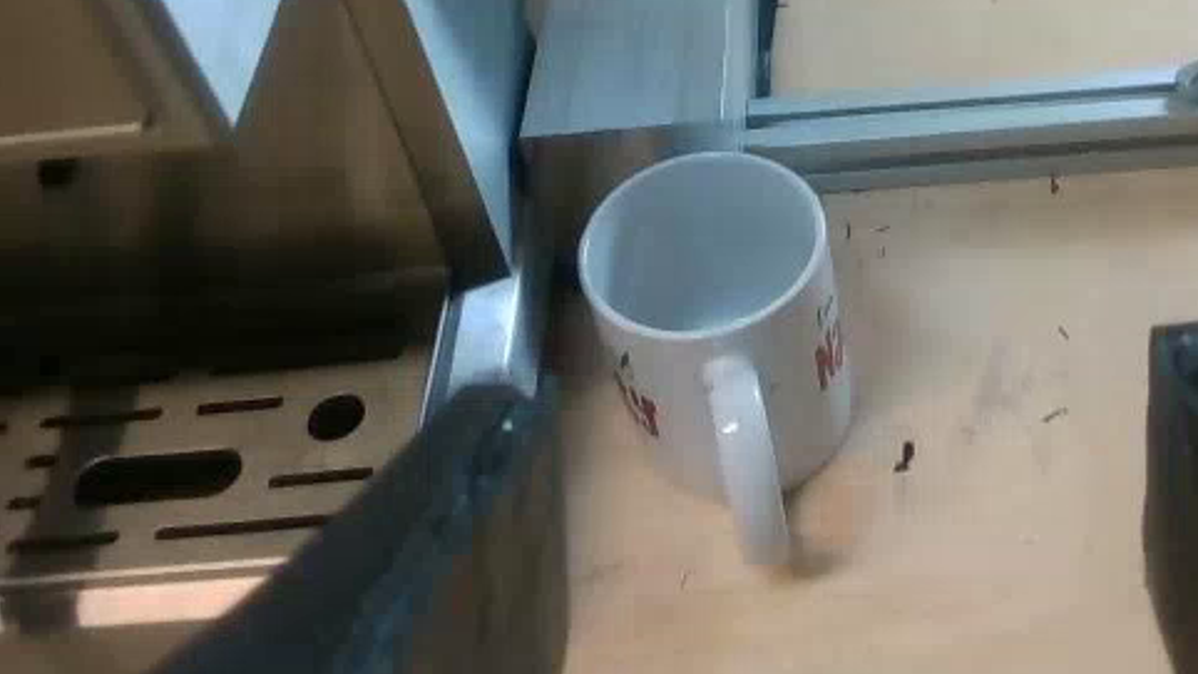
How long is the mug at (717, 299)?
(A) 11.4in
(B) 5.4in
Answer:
B
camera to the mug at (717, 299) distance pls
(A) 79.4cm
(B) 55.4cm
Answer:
B
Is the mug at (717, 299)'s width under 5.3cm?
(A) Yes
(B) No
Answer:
B
